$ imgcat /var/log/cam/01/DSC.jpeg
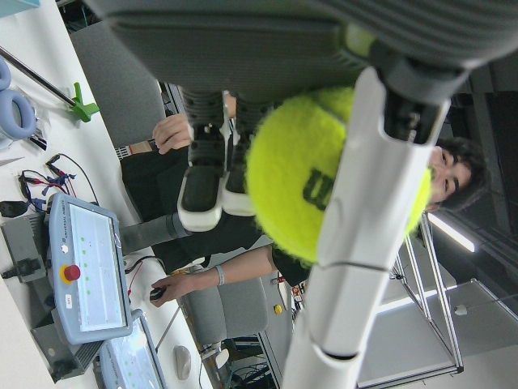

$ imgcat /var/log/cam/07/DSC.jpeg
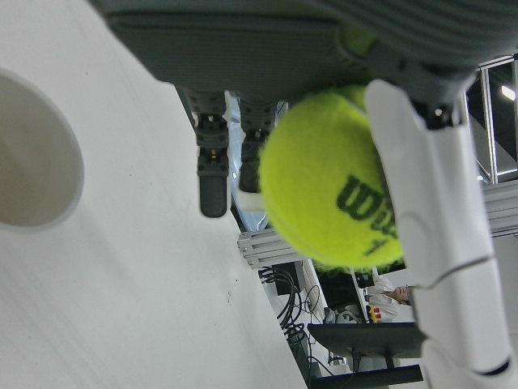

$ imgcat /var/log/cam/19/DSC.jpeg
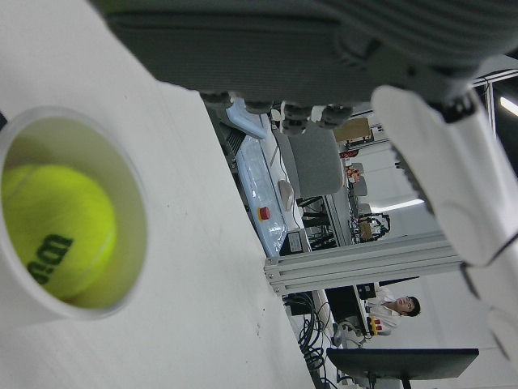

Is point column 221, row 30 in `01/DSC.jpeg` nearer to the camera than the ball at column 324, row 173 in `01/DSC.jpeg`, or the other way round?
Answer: Point column 221, row 30 in `01/DSC.jpeg`.
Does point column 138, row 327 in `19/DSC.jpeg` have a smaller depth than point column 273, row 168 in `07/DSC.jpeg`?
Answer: No.
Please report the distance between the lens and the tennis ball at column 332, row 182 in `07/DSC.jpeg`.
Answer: About 94 mm.
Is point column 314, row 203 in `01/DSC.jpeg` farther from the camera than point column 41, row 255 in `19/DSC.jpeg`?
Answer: No.
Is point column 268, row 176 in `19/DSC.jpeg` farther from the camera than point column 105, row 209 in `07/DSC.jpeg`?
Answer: Yes.
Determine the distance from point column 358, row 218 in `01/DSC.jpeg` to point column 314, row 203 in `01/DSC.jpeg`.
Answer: About 23 mm.
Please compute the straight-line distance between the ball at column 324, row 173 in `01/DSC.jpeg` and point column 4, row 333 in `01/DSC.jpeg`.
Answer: About 641 mm.
